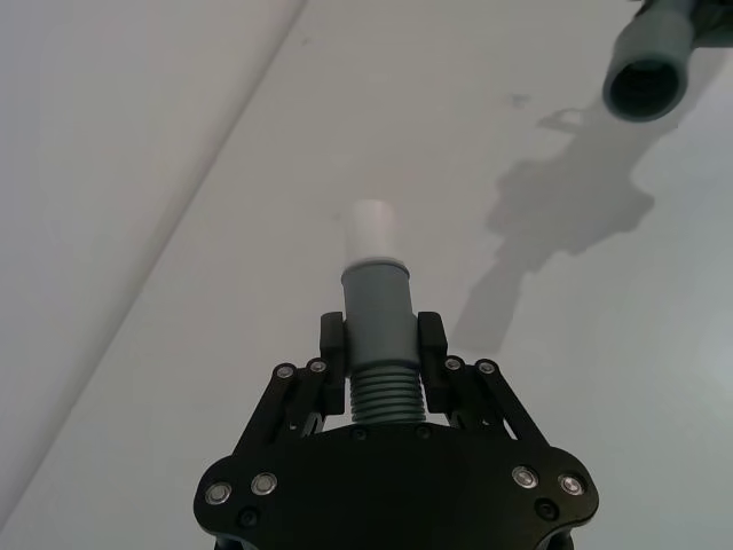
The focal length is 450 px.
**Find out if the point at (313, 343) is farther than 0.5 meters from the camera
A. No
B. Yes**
A

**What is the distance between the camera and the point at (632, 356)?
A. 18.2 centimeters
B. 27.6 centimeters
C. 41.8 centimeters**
B

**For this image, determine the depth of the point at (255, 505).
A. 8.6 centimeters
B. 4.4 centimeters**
A

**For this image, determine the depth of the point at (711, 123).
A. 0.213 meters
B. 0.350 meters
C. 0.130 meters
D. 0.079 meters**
B

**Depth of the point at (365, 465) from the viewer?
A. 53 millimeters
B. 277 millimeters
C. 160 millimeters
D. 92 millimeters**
D

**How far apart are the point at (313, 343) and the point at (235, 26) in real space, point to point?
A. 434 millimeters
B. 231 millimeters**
A

